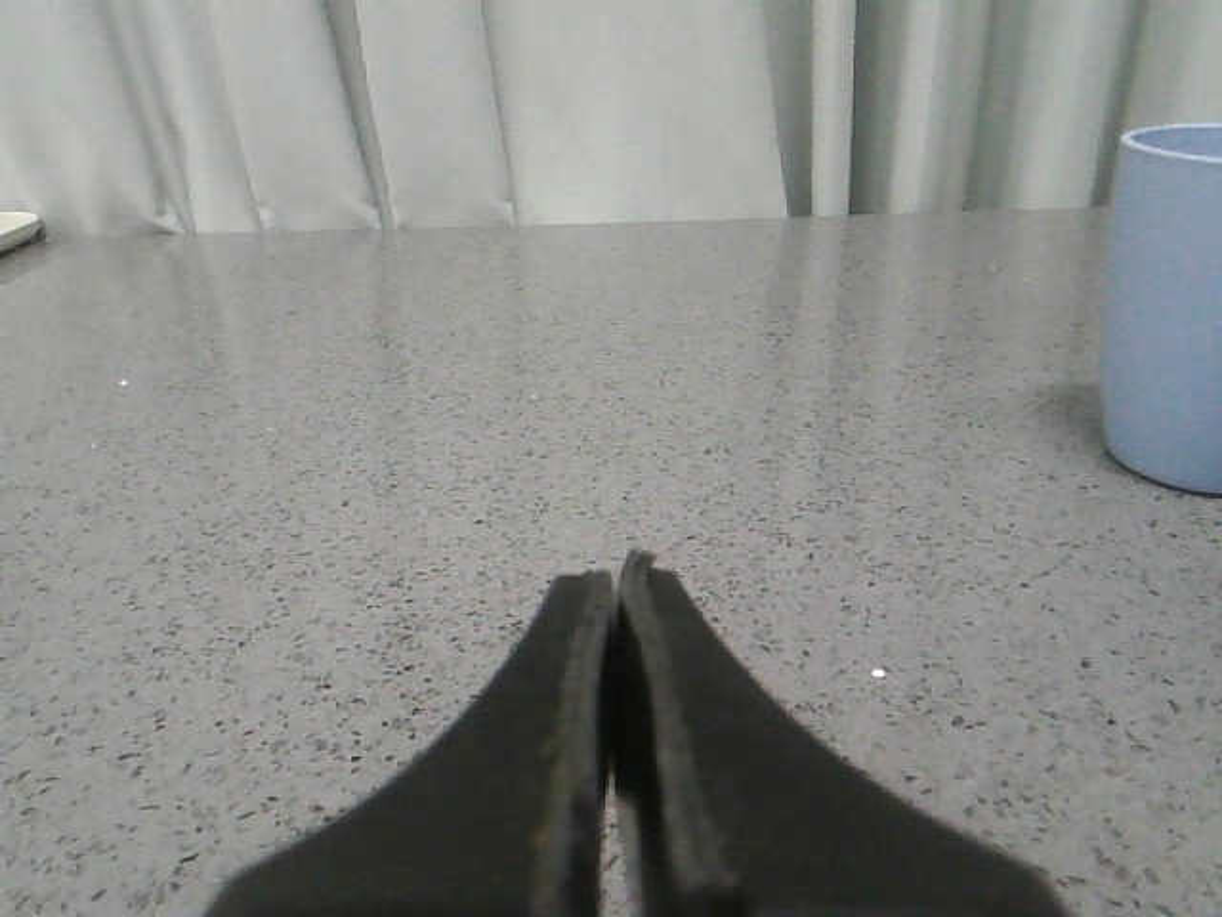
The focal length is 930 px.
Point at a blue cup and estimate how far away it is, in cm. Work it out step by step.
Position in the image: (1159, 363)
Opposite edges: (1160, 127), (1160, 480)
Apparent size = 480 - 127 = 353 px
True size ≈ 11.4 cm
Distance from the camera = focal length · true size / apparent size = 930 · 11.4 / 353 = 30.0 cm
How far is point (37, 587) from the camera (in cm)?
27.5
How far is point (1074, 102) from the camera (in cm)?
64.5
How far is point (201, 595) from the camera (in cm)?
26.8
